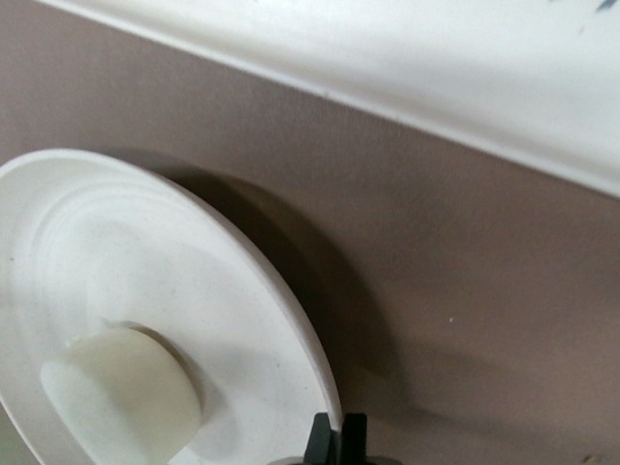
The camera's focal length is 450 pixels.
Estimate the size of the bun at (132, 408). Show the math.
Physical size ≈ 6.1 cm
Edges: (83, 339), (169, 459)
Size in the image = √((169 - 83)² + (459 - 339)²) = 148 px
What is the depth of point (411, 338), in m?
0.158
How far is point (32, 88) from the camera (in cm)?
19.5
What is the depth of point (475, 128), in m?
0.125
